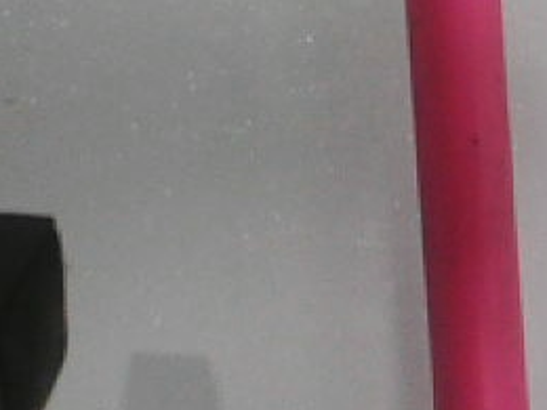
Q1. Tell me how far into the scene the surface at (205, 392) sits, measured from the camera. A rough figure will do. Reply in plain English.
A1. The surface at (205, 392) is at a depth of 0.18 meters.

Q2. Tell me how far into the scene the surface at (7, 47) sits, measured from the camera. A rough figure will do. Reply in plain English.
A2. The surface at (7, 47) is at a depth of 0.18 meters.

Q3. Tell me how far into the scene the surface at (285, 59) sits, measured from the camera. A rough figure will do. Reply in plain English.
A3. The surface at (285, 59) is at a depth of 0.17 meters.

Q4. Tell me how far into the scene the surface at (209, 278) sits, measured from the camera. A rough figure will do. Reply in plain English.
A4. The surface at (209, 278) is at a depth of 0.18 meters.

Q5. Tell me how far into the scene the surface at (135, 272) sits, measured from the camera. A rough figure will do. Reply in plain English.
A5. The surface at (135, 272) is at a depth of 0.18 meters.

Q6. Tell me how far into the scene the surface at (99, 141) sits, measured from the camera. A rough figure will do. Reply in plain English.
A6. The surface at (99, 141) is at a depth of 0.18 meters.

